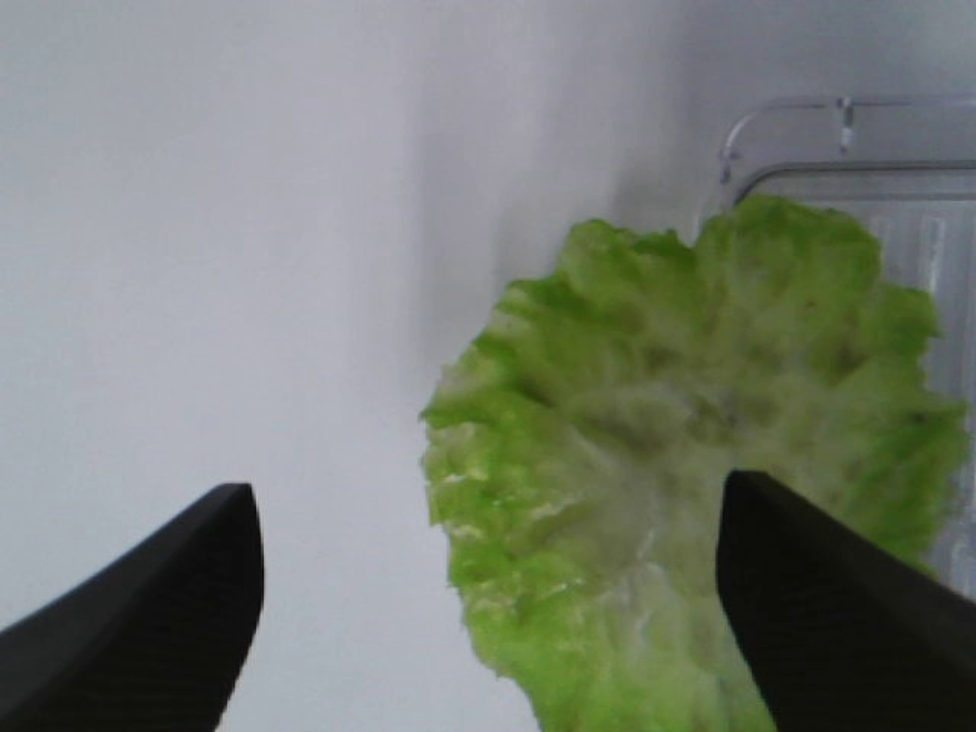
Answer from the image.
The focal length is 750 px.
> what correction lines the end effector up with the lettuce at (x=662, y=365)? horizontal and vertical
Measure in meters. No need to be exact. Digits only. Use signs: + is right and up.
(+0.03, +0.02)
